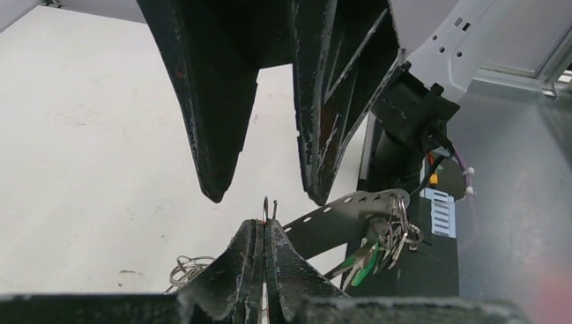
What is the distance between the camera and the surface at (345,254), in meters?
0.423 m
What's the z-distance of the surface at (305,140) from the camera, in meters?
0.122 m
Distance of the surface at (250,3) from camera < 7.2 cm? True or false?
false
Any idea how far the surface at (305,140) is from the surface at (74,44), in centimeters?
67.8 cm
